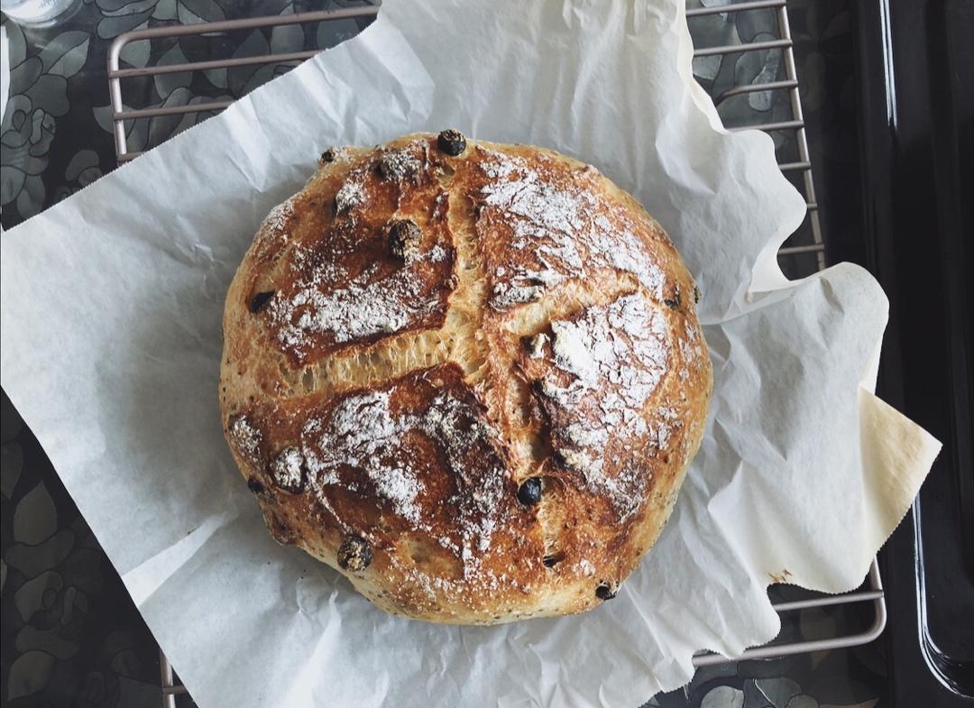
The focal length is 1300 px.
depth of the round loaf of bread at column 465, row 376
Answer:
54.8 centimetres.
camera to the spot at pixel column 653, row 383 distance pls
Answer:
56.6 centimetres.
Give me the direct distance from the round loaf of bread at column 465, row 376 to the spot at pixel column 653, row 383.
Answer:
8.3 centimetres.
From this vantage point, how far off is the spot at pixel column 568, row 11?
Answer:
61.3 centimetres.
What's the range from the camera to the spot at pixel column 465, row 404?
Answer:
54.5 centimetres.
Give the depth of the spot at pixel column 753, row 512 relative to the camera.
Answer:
60.3 centimetres.
